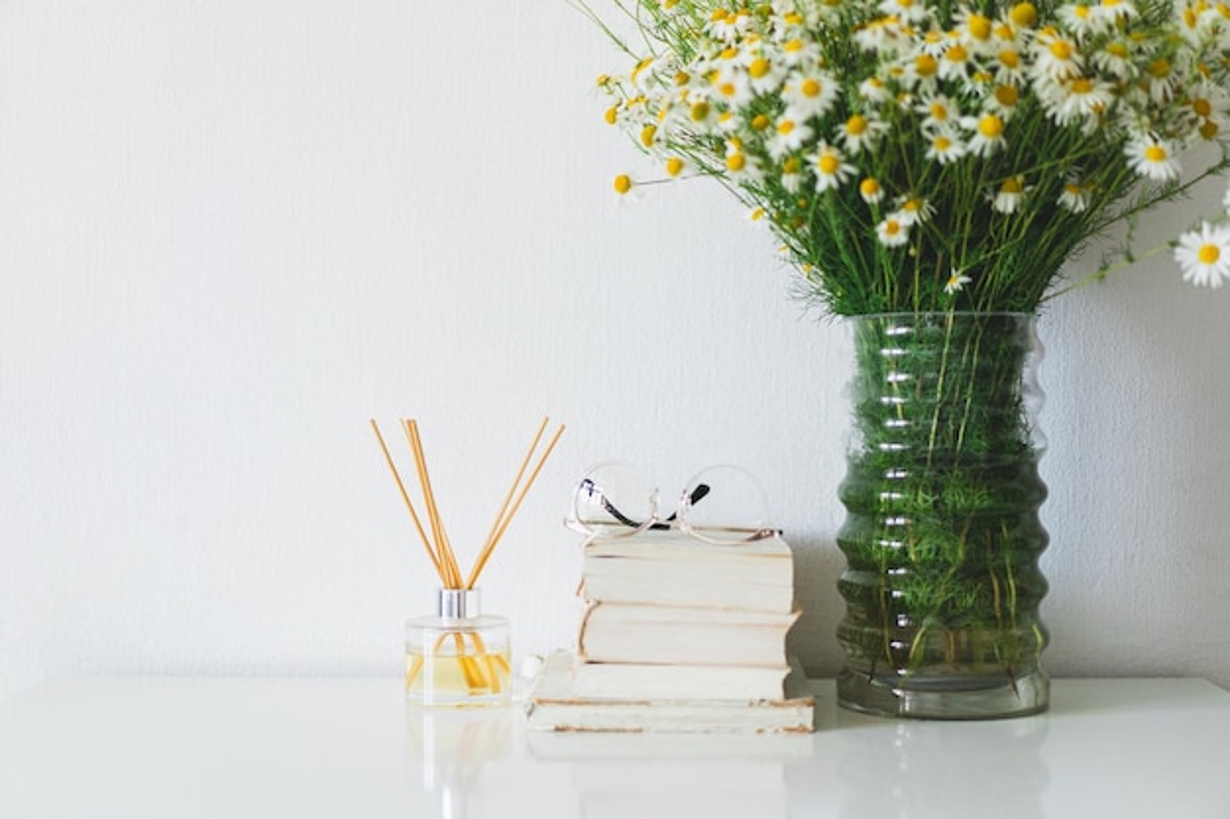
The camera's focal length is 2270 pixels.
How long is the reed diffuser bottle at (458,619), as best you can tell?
~0.19 meters
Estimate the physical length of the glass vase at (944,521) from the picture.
~0.26 meters
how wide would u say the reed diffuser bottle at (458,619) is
~0.07 meters
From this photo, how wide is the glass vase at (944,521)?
~0.12 meters
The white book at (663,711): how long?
~0.18 meters
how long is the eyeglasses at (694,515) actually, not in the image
~0.14 meters
